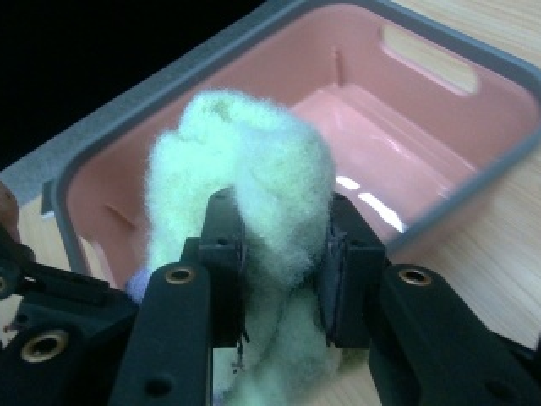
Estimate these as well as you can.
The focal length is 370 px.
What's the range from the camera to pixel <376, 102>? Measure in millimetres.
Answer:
Estimated at 324 mm.
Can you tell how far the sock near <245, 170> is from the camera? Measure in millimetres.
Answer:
I'd estimate 85 mm.
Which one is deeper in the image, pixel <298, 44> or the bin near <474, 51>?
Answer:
The farther one is pixel <298, 44>.
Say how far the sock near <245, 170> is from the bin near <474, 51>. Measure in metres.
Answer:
approx 0.197 m
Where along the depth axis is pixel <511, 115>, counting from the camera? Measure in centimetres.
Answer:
Looks like 22.0 cm.
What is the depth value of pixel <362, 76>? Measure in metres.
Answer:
Roughly 0.323 m from the viewpoint.
